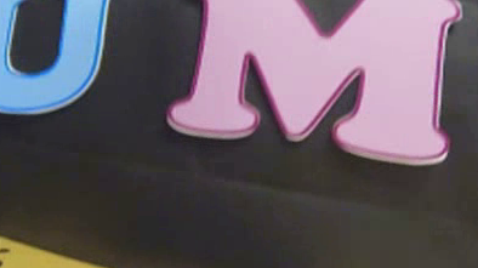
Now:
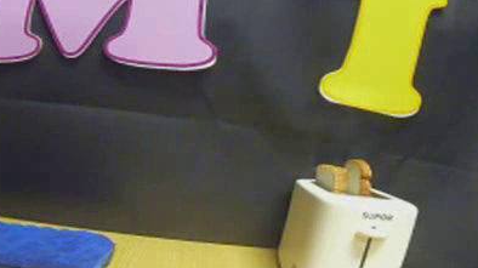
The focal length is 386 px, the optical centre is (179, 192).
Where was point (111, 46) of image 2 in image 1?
[340, 130]
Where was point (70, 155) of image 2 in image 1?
[280, 239]
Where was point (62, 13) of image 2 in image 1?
[283, 83]
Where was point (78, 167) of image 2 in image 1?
[286, 252]
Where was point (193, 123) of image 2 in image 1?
[413, 214]
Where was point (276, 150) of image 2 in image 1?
[475, 242]
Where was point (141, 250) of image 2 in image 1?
out of view
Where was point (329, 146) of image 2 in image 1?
out of view
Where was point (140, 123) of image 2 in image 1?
[360, 211]
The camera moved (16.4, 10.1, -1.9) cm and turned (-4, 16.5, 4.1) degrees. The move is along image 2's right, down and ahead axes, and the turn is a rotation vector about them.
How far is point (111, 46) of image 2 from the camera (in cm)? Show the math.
Same point in image 1: (340, 130)
Lens distortion: too large to triangulate
Depth ≈ 53.7 cm
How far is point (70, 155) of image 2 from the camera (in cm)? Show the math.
Same point in image 1: (280, 239)
Lens distortion: too large to triangulate
Depth ≈ 60.0 cm
